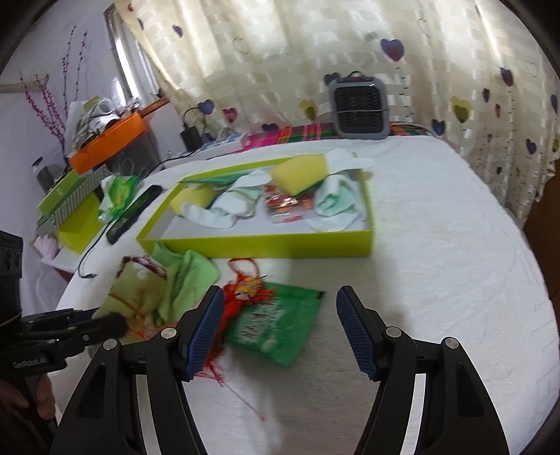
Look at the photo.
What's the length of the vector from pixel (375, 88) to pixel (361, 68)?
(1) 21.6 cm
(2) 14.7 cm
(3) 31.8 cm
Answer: (2) 14.7 cm
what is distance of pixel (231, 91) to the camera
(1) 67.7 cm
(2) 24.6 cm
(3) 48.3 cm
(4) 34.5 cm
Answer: (3) 48.3 cm
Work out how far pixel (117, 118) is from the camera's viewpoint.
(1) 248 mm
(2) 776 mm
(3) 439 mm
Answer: (3) 439 mm
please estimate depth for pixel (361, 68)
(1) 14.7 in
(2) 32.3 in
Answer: (1) 14.7 in
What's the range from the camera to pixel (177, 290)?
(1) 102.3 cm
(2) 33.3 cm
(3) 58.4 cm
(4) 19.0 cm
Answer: (4) 19.0 cm
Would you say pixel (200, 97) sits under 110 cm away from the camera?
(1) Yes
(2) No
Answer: (1) Yes
